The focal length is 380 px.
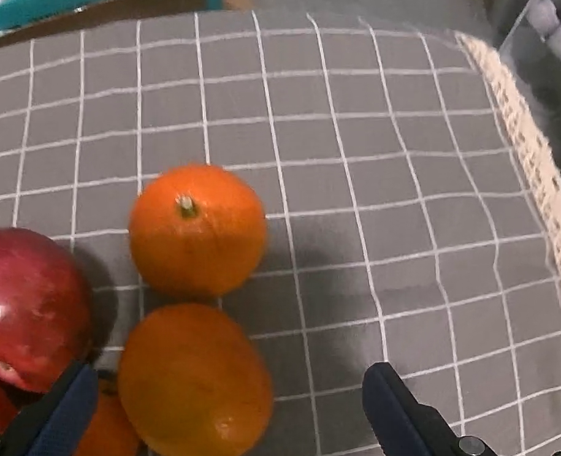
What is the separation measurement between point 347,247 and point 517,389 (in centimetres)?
13.5

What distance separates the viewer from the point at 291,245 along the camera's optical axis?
20.5 centimetres

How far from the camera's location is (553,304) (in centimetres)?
18.6

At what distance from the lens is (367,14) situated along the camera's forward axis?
0.909 meters

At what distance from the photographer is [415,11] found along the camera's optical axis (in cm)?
96.9

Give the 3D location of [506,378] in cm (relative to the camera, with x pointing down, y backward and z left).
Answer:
(8.1, -17.8, -13.4)

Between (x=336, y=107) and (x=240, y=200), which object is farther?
(x=336, y=107)

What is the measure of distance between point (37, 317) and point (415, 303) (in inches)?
7.18

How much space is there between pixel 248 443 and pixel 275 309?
78 millimetres

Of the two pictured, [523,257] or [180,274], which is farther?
[523,257]

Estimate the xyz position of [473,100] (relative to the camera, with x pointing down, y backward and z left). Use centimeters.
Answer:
(-9.5, -24.0, -14.3)

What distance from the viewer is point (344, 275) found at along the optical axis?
7.89 inches

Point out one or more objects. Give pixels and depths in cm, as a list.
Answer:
- stemmed orange (197, 230): 14.8 cm
- small orange (102, 435): 12.0 cm

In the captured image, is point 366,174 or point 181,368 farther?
point 366,174

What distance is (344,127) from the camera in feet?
0.773

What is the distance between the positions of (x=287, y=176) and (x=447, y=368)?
0.142 meters

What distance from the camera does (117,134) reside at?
0.216 metres

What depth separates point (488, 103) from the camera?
0.239 metres
